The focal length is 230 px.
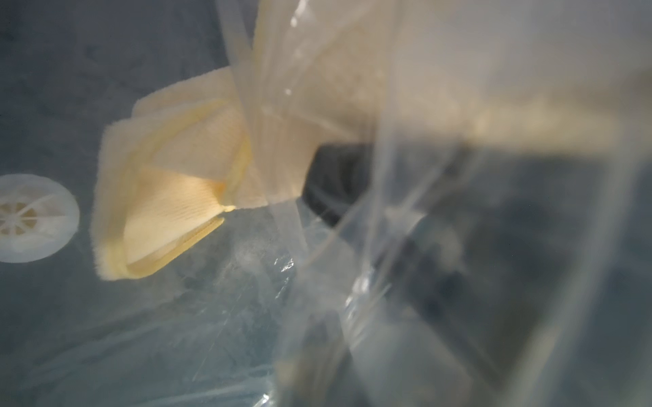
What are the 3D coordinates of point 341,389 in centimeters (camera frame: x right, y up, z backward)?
(0.4, -4.7, -6.0)

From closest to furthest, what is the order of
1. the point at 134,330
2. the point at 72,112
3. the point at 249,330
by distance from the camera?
the point at 72,112 < the point at 134,330 < the point at 249,330

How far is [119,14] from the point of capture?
0.529 feet

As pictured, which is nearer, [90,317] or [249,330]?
[90,317]

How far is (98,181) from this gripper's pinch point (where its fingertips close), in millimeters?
185

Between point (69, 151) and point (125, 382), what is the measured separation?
189mm

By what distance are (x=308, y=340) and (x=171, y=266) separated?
5.58 inches

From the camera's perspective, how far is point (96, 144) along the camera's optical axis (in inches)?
6.43

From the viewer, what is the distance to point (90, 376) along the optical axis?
0.609 feet

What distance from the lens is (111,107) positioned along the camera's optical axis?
16.5cm

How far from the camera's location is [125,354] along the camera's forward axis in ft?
0.646

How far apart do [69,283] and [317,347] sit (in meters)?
0.209

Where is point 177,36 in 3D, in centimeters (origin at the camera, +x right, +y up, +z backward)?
(-11.7, 12.1, -18.0)

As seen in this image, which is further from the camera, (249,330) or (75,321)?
(249,330)

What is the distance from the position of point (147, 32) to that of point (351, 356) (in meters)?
0.296

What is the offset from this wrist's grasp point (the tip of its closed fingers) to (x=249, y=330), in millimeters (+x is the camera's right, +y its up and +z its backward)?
(-88, -94, -173)

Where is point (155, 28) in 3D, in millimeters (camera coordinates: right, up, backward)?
(-129, 122, -173)

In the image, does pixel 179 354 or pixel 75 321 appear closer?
pixel 75 321

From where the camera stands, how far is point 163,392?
222 millimetres

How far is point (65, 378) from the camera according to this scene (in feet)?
0.579

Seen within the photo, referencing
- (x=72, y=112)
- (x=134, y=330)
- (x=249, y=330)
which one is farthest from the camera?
(x=249, y=330)

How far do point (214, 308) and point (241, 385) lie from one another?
0.366ft

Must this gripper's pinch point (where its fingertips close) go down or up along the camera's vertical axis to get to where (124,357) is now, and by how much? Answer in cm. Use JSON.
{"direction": "down", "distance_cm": 7.8}

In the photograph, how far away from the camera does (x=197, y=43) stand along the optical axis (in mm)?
188

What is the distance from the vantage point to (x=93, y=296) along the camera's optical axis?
17.7 centimetres
